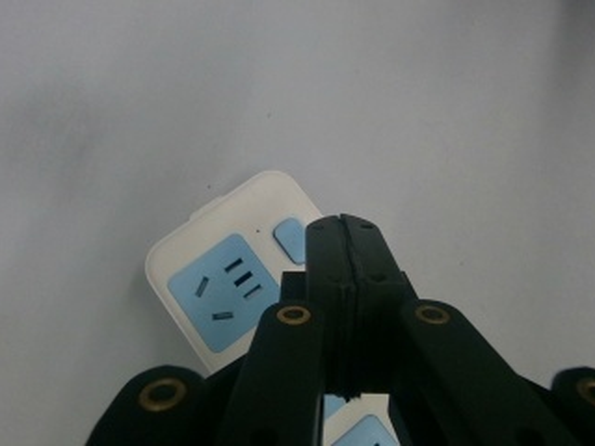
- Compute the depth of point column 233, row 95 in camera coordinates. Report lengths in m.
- 0.209 metres
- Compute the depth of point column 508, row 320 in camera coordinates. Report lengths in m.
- 0.186 metres
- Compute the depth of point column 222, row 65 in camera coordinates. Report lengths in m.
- 0.213 metres
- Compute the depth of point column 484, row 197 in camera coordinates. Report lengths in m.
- 0.200 metres
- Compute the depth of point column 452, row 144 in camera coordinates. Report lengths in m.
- 0.207 metres
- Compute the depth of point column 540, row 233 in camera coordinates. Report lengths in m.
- 0.197 metres
